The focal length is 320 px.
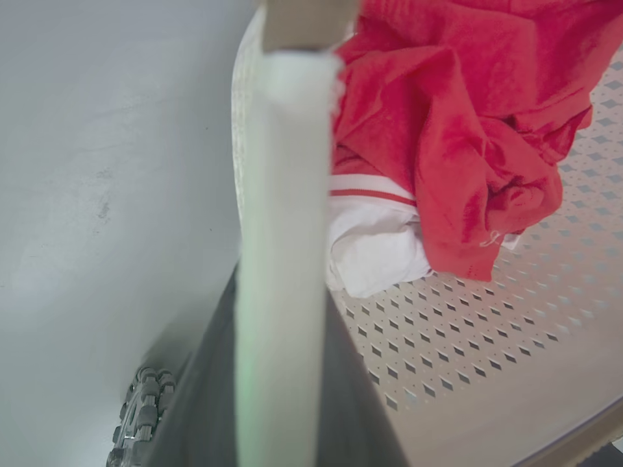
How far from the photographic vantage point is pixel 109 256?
0.343 metres

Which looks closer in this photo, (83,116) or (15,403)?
(83,116)

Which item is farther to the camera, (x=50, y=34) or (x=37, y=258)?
(x=37, y=258)

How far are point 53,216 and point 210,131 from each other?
187mm

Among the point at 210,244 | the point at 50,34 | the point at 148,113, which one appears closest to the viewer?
the point at 50,34

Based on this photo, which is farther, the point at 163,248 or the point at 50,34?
the point at 163,248

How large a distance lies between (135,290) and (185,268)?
0.215 ft

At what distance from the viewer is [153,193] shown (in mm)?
330

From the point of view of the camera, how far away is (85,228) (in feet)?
1.052

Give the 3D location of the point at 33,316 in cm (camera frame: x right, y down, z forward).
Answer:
(-32.9, 9.9, 34.5)

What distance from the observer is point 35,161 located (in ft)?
0.923

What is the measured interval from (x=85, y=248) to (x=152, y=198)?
94 mm

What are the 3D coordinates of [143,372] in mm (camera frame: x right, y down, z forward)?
(-227, 188, 412)

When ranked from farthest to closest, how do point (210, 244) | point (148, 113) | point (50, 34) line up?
point (210, 244) → point (148, 113) → point (50, 34)

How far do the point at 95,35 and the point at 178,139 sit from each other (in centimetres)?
11.2

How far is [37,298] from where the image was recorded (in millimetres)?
337

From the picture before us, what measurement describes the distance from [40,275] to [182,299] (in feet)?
0.526

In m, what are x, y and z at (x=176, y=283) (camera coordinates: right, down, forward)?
(-0.170, 0.064, 0.390)

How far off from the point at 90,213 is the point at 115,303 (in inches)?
4.80

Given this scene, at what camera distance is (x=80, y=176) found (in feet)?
0.983

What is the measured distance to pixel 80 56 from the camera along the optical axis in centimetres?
25.8

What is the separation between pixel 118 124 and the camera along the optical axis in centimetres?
29.4

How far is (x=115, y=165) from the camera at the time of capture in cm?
30.6
